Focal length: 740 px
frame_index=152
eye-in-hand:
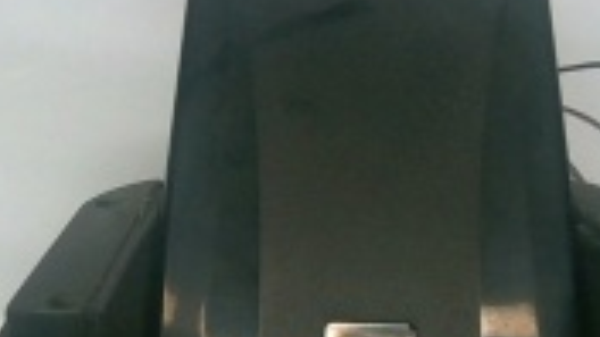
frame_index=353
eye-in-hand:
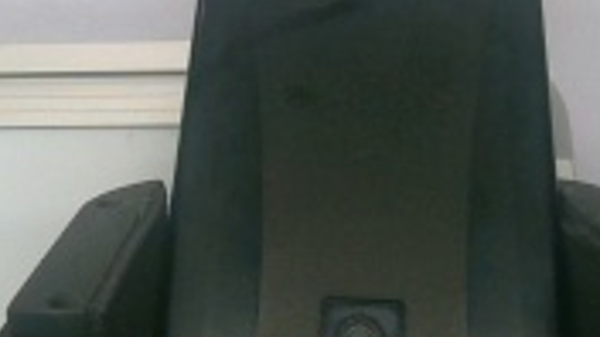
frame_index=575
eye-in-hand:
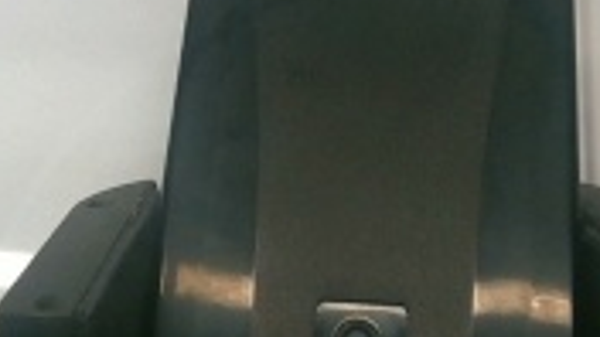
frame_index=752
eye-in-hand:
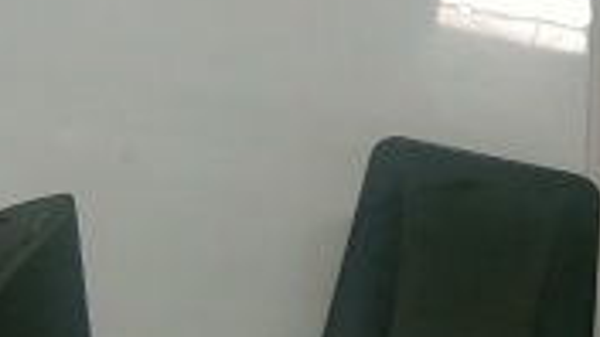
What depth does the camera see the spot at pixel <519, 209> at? 154 mm
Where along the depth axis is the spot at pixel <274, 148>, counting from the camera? 203 mm
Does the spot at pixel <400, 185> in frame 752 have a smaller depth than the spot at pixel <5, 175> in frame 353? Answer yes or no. no
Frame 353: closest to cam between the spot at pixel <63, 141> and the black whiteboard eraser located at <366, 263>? the black whiteboard eraser located at <366, 263>
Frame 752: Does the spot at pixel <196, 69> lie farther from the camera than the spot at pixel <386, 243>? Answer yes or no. yes
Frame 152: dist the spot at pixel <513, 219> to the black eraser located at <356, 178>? 19 mm
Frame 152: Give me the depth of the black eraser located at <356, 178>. 91 mm
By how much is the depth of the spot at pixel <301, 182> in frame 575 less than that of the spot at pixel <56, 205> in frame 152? 50 mm
